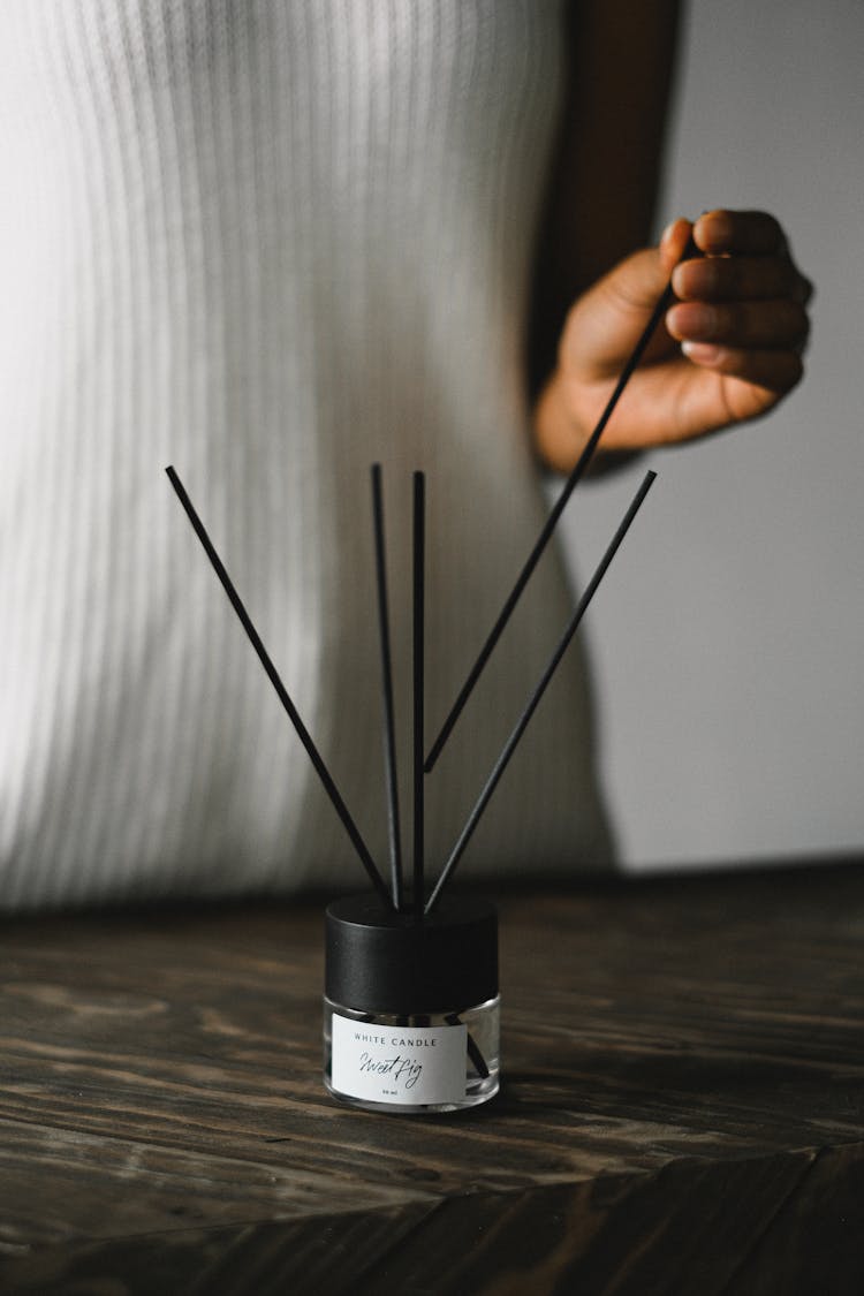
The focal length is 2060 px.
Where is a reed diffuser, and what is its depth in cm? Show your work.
Pixel: (399, 924)
Edges: (386, 1106), (690, 244)
Size in pixels = sqrt((690 - 386)^2 + (1106 - 244)^2) = 914 px
Actual size ≈ 30.9 cm
Distance from the camera = focal length * actual size / size in pixels = 2060 * 30.9 / 914 = 69.6 cm
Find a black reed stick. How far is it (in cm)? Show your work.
Pixel: (554, 520)
Edges: (426, 773), (690, 236)
Size in pixels = sqrt((690 - 426)^2 + (773 - 236)^2) = 598 px
Actual size ≈ 21.5 cm
Distance from the camera = focal length * actual size / size in pixels = 2060 * 21.5 / 598 = 74.1 cm
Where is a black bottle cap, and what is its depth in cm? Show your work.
Pixel: (411, 955)
Edges: (326, 955), (497, 956)
Size in pixels = sqrt((497 - 326)^2 + (956 - 955)^2) = 171 px
Actual size ≈ 5.7 cm
Distance from the camera = focal length * actual size / size in pixels = 2060 * 5.7 / 171 = 68.7 cm
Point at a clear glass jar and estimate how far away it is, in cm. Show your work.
Pixel: (412, 1058)
Edges: (324, 1058), (499, 1058)
Size in pixels = 499 - 324 = 175 px
Actual size ≈ 5.9 cm
Distance from the camera = focal length * actual size / size in pixels = 2060 * 5.9 / 175 = 69.5 cm
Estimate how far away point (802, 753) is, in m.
1.096
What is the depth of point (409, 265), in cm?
101.3
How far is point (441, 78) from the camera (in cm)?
98.4
